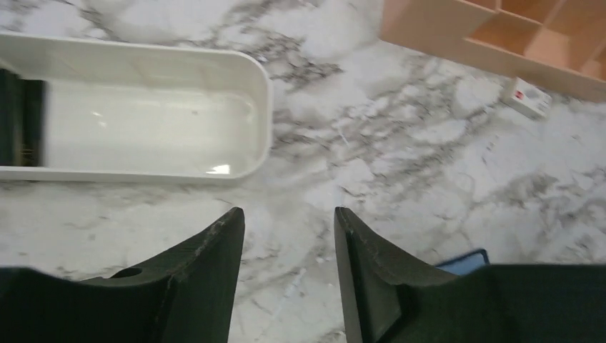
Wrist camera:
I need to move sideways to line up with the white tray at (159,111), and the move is 13.7 cm left.
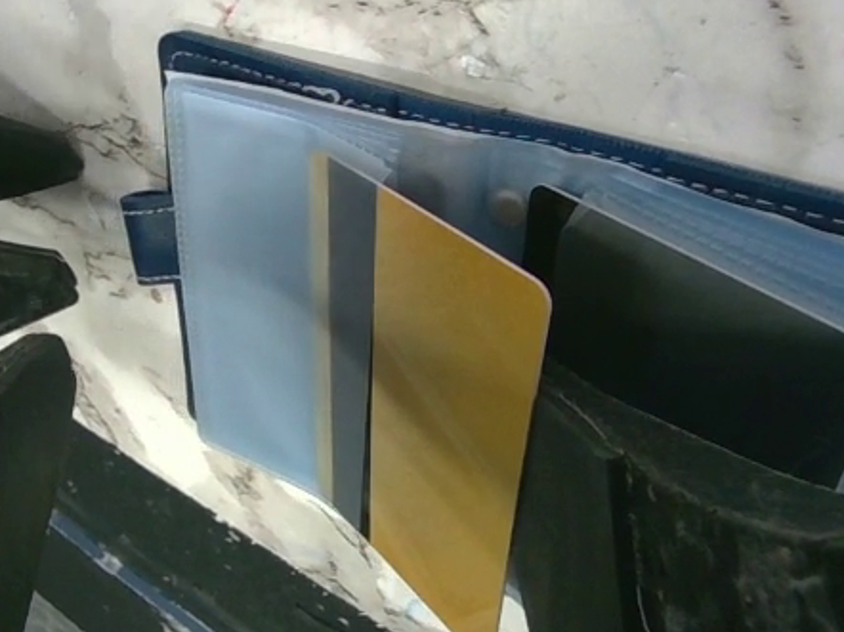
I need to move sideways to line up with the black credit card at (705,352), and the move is 6.4 cm right.
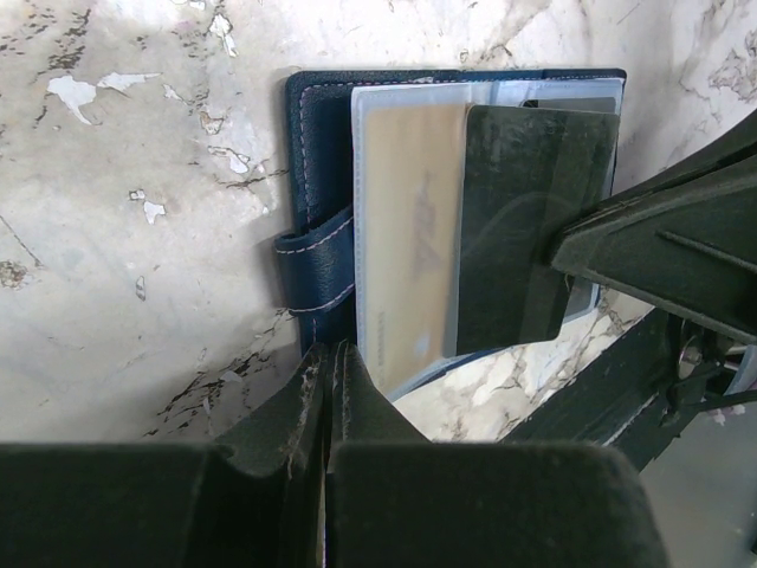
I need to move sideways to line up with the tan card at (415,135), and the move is 2.3 cm right.
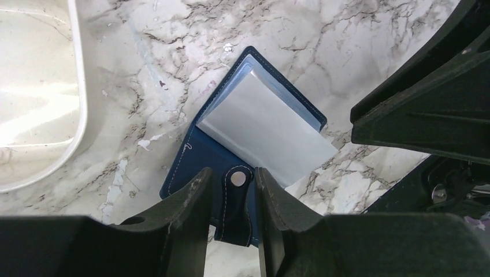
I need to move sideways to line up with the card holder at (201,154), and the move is 2.6 cm left.
